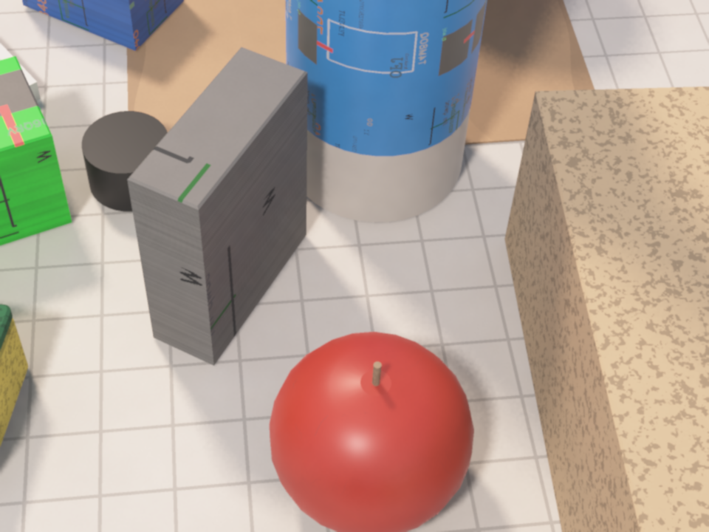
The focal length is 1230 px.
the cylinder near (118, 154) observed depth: 0.497 meters
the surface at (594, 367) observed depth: 0.376 meters
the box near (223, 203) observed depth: 0.410 meters
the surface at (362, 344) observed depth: 0.401 meters
